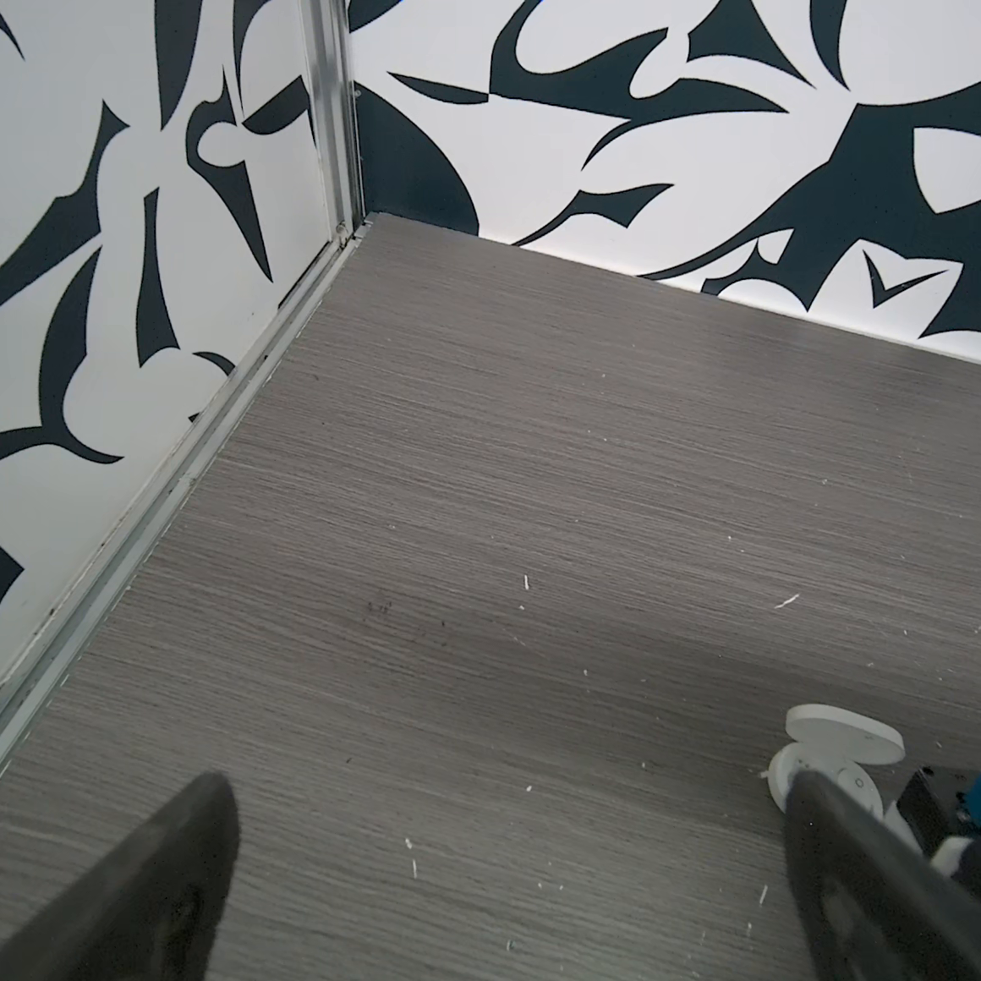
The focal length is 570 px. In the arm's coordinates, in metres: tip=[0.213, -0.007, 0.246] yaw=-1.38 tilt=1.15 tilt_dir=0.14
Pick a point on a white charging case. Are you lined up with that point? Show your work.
White charging case: at (840, 742)
Going straight down, the gripper lands at: (446, 925)
Error right in the picture ≈ 0.212 m
Error up in the picture ≈ 0.074 m
Picture right, in the arm's axes = (cos(yaw), sin(yaw)) = (cos(-1.38), sin(-1.38)) = (0.190, -0.982)
Picture up, in the arm's axes = (-sin(yaw), cos(yaw)) = (0.982, 0.190)
Move = error right × picture right + error up × picture up = 0.212 × (0.190, -0.982) + 0.074 × (0.982, 0.190) = (0.113, -0.194) m
Goal = tip + move = (0.213, -0.007) + (0.113, -0.194) = (0.326, -0.201) m
Length of the move = √(0.113² + (-0.194)²) = 0.225 m
Lined up (within 0.02 m)? 0.225 ≥ 0.02, so no
